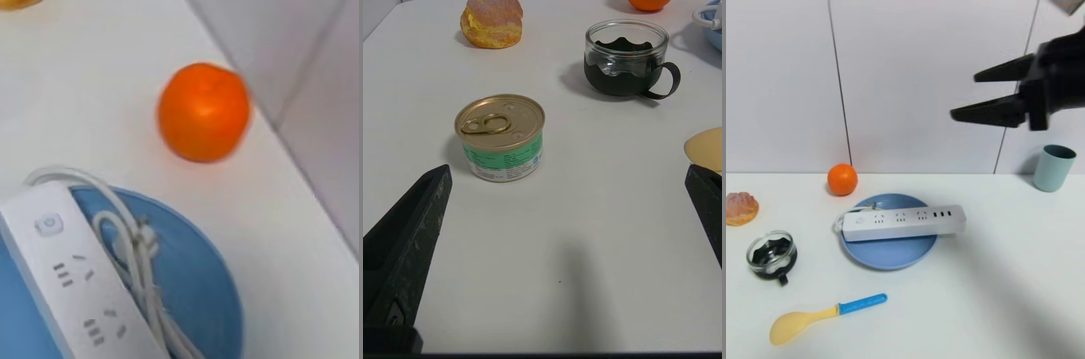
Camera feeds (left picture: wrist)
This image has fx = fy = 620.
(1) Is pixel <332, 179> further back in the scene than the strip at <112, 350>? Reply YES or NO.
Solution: YES
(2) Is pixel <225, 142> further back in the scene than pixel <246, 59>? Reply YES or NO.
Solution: NO
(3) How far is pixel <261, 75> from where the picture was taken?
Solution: Approximately 575 mm
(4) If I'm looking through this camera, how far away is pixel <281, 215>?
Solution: Approximately 521 mm
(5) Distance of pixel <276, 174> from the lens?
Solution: Approximately 546 mm
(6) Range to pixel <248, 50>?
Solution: Approximately 584 mm
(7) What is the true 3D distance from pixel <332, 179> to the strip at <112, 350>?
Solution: Approximately 255 mm
